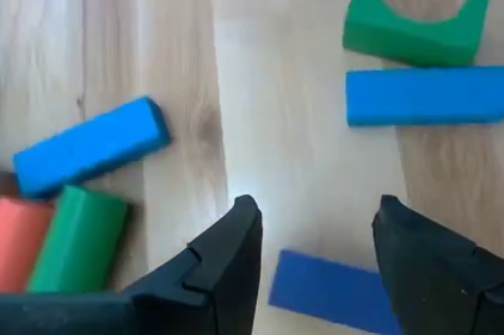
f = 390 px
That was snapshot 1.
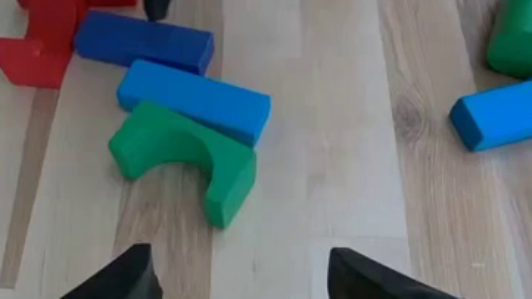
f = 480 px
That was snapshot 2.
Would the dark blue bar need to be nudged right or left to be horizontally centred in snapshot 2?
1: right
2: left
1
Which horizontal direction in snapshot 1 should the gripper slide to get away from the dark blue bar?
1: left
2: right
1
